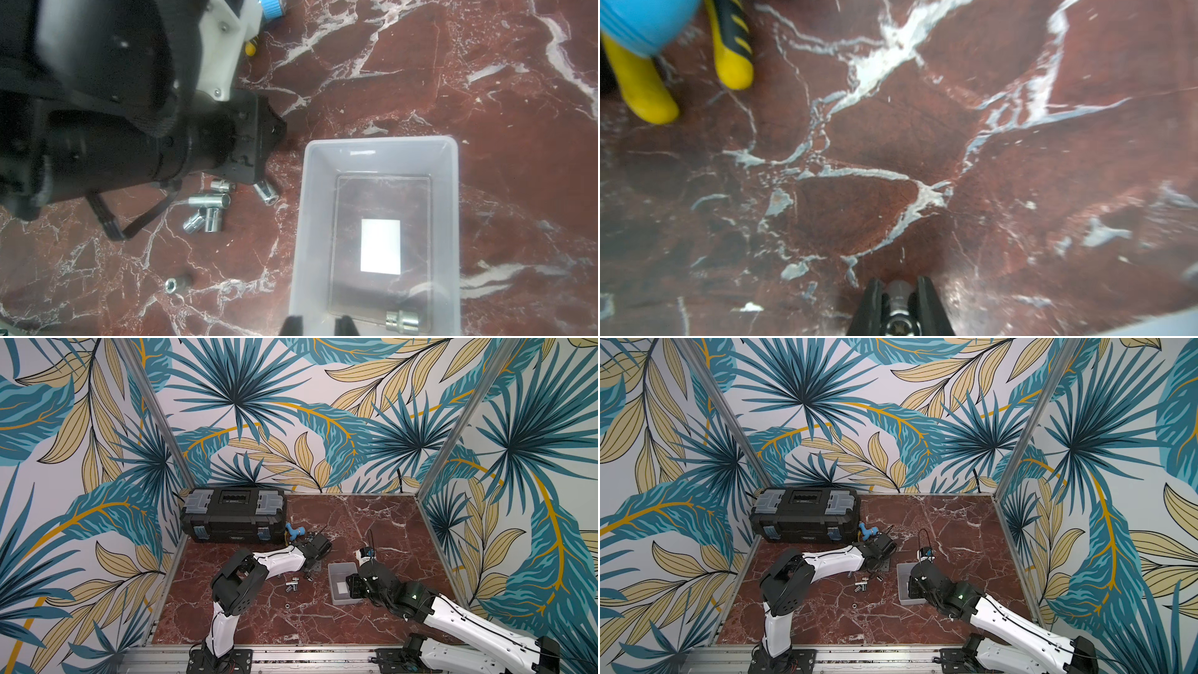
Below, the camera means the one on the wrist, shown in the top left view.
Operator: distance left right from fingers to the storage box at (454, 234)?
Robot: right: 3 inches
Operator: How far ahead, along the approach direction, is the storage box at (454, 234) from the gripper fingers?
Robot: 3 inches
